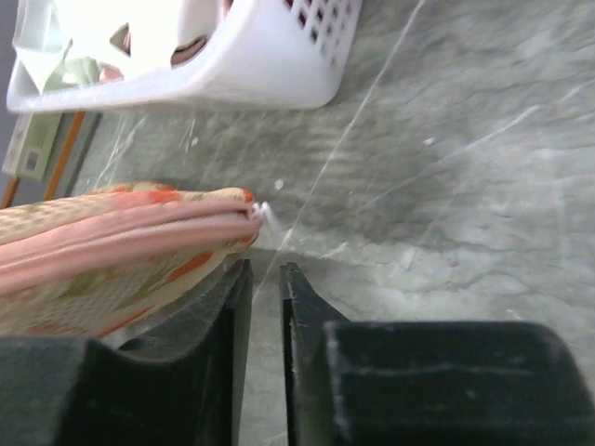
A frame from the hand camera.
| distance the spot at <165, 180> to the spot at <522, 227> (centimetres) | 28.0 |
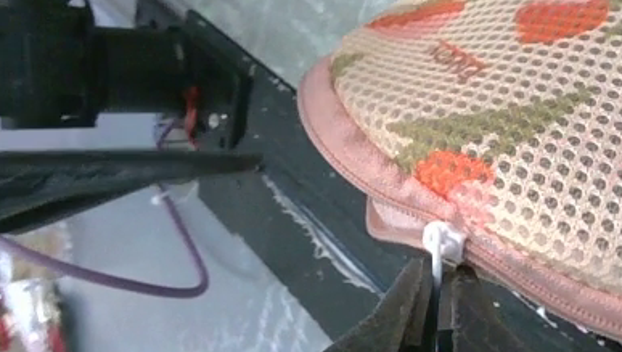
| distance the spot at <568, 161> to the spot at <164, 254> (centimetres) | 55.0 |
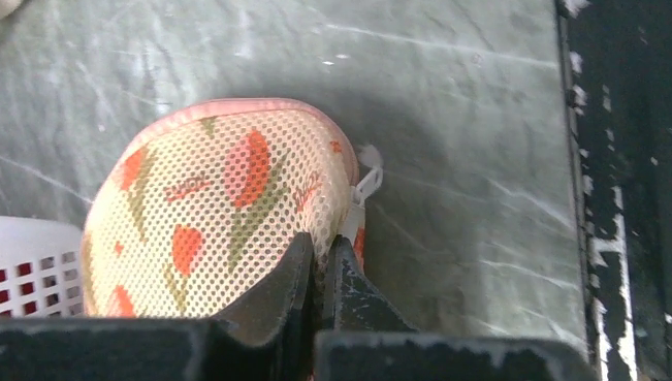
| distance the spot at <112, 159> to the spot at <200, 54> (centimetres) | 9.5 |
